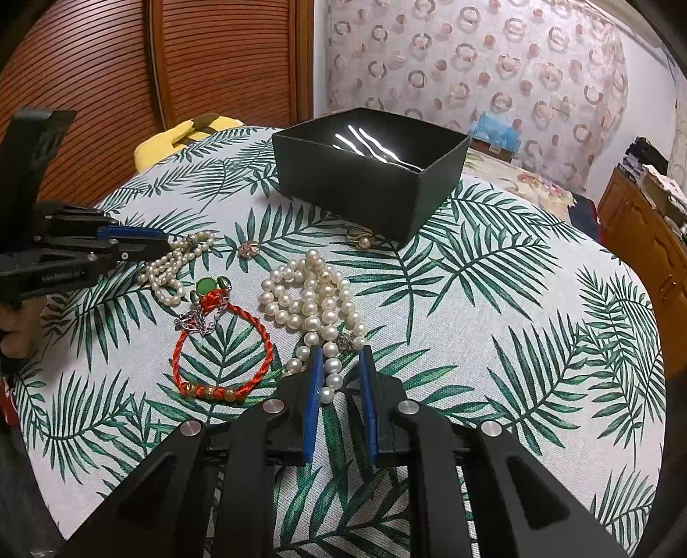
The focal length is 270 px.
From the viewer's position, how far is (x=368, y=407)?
0.261 ft

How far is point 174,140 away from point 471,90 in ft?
6.19

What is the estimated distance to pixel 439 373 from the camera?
12.4 centimetres

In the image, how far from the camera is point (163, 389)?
11.2 centimetres

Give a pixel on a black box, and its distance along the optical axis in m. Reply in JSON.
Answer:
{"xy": [357, 190], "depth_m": 0.178}

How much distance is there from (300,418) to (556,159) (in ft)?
7.22

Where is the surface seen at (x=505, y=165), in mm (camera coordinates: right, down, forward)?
(774, -551, 1041)

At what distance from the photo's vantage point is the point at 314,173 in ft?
0.63

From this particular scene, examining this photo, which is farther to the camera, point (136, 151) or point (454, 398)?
point (136, 151)

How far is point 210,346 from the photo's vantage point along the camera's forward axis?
13.1 centimetres

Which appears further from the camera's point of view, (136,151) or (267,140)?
(136,151)

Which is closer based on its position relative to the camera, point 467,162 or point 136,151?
point 136,151

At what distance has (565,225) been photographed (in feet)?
0.70

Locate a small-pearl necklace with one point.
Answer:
(173, 268)

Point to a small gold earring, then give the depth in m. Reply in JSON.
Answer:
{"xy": [248, 249], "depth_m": 0.180}

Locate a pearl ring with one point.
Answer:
(361, 238)

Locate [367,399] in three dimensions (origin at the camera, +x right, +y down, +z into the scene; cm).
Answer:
(0.8, 4.0, 8.4)

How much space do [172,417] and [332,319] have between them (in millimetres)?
99

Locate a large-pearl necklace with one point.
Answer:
[309,295]

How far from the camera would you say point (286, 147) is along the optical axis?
191 mm

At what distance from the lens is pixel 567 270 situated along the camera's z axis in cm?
17.6

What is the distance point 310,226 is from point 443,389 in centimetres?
14.4

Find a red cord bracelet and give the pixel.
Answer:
(265, 339)
